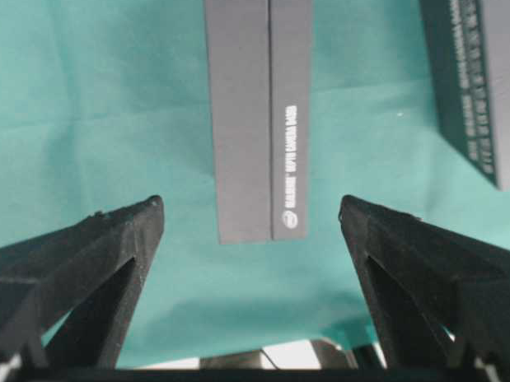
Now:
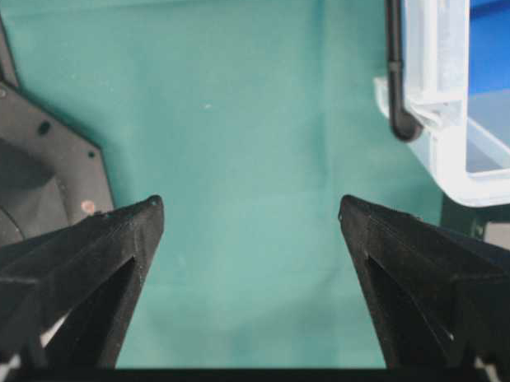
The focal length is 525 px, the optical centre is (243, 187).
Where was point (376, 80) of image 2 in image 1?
out of view
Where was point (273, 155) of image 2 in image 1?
out of view
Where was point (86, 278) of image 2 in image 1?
on the gripper
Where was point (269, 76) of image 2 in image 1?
out of view
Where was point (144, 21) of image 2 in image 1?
out of view
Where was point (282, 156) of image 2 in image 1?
out of view
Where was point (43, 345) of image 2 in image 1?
on the gripper
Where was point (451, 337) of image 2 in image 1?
on the gripper
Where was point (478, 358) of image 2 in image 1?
on the gripper
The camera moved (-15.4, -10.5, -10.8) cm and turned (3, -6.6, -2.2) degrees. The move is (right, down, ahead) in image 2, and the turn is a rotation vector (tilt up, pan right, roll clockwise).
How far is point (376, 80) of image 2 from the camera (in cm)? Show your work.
Match in image 1: out of view, so can't triangulate
Estimated depth ≈ 39.8 cm
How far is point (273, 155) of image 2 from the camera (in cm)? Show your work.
Match in image 1: out of view, so can't triangulate
Estimated depth ≈ 42.4 cm
